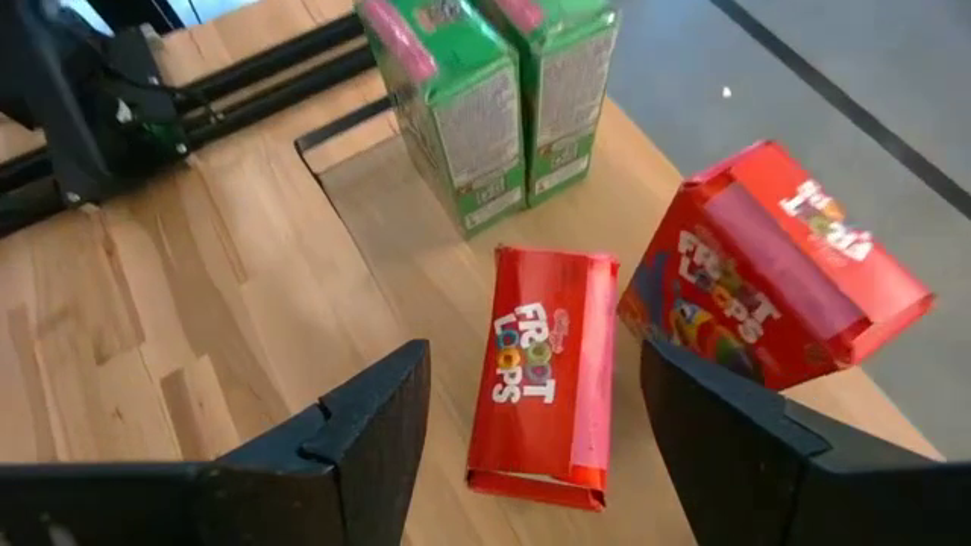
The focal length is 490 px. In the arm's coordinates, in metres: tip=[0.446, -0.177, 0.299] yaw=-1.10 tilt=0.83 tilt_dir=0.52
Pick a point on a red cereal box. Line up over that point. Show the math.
Red cereal box: at (540, 429)
Where the gripper would land: (539, 387)
Offset right in the picture ≈ 0.000 m
Offset up in the picture ≈ -0.011 m
Picture right, in the arm's axes = (cos(yaw), sin(yaw)) = (cos(-1.10), sin(-1.10)) = (0.454, -0.891)
Picture up, in the arm's axes = (-sin(yaw), cos(yaw)) = (0.891, 0.454)
Move = offset right * picture right + offset up * picture up = 0.000 * (0.454, -0.891) + (-0.011) * (0.891, 0.454) = (-0.010, -0.005) m
New position = tip + move = (0.446, -0.177) + (-0.010, -0.005) = (0.436, -0.182) m
Distance to move = sqrt((-0.010)^2 + (-0.005)^2) = 0.011 m
Lined up before moving (within 0.02 m)? 0.011 < 0.02, so yes
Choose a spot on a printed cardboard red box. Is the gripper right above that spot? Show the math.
Printed cardboard red box: at (769, 285)
Where the gripper would land: (539, 387)
Offset right in the picture ≈ 0.073 m
Offset up in the picture ≈ 0.033 m
Picture right, in the arm's axes = (cos(yaw), sin(yaw)) = (cos(-1.10), sin(-1.10)) = (0.454, -0.891)
Picture up, in the arm's axes = (-sin(yaw), cos(yaw)) = (0.891, 0.454)
Move = offset right * picture right + offset up * picture up = 0.073 * (0.454, -0.891) + 0.033 * (0.891, 0.454) = (0.063, -0.050) m
New position = tip + move = (0.446, -0.177) + (0.063, -0.050) = (0.509, -0.227) m
Distance to move = sqrt(0.063^2 + (-0.050)^2) = 0.080 m
Lined up (within 0.02 m)? 0.080 >= 0.02, so no
